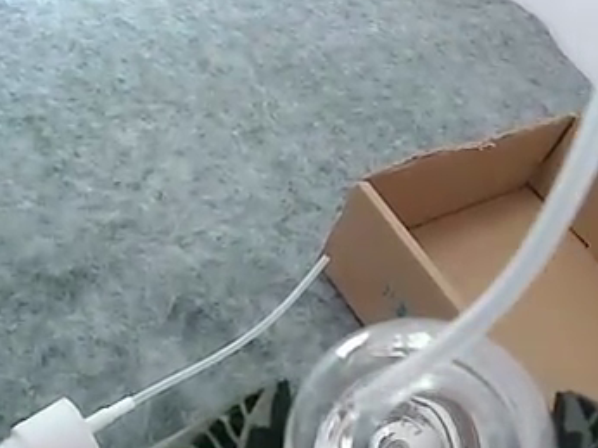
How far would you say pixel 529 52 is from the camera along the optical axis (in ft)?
1.77

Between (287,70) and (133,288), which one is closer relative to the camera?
(133,288)

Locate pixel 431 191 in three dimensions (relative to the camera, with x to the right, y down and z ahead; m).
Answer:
(0.065, -0.016, 0.380)

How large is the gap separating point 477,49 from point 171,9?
20.3 cm

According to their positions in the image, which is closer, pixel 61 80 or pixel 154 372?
pixel 154 372

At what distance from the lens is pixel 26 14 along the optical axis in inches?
16.33

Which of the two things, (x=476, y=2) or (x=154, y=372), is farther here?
(x=476, y=2)

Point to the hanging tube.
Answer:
(578,146)

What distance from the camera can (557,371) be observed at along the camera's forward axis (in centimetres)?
36.5

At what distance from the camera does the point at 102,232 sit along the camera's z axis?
0.34 meters

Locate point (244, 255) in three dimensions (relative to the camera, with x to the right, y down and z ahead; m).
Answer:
(-0.024, 0.014, 0.356)

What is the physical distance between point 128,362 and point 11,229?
0.248 ft

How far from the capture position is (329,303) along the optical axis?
34.8cm

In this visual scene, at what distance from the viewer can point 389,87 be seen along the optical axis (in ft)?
1.53

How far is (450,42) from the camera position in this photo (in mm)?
518

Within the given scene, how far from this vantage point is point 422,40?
1.672 feet

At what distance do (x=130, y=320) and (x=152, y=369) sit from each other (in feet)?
0.08

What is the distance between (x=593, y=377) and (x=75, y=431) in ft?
0.81
